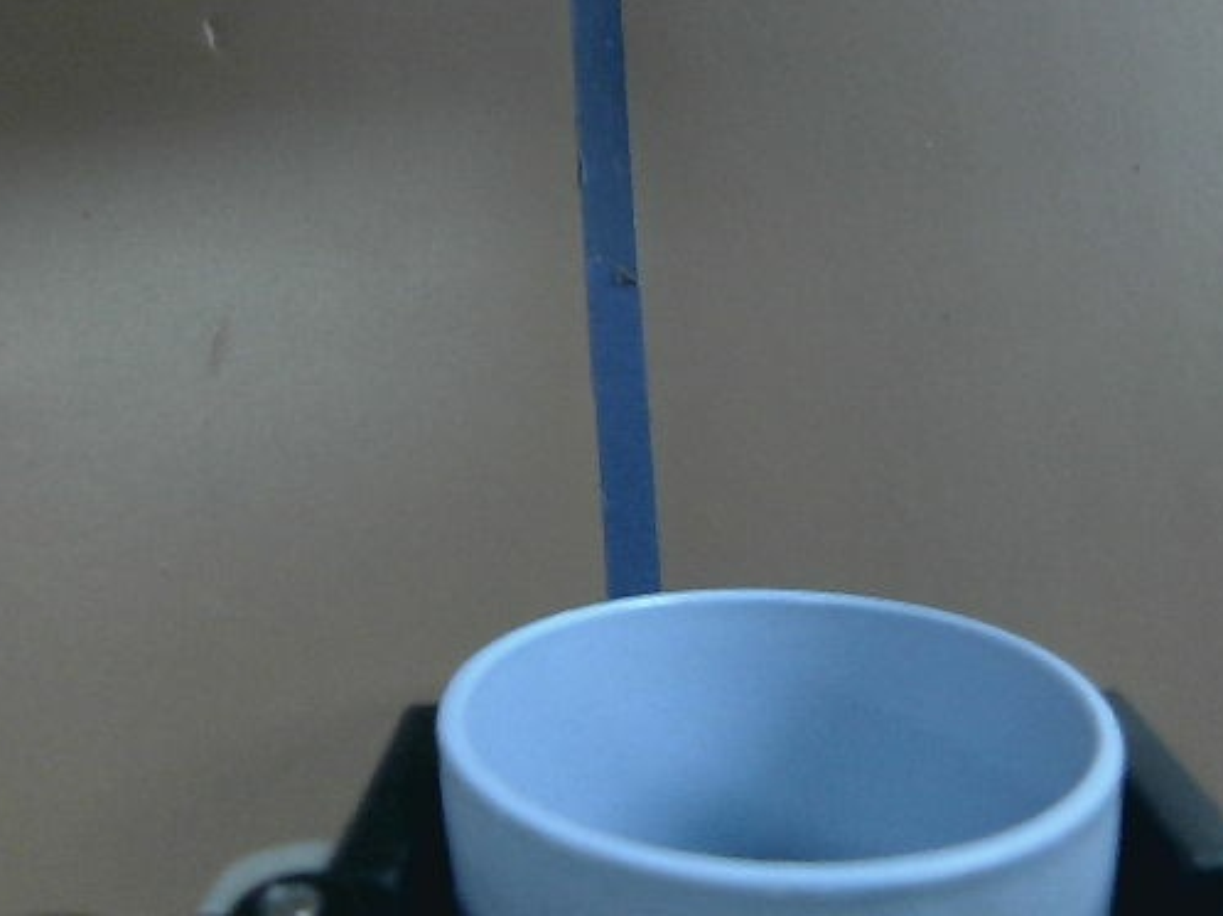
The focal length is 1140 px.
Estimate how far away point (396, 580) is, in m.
0.208
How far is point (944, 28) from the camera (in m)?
0.233
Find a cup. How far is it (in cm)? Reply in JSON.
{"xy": [725, 750], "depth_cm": 16.5}
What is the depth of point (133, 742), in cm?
20.1
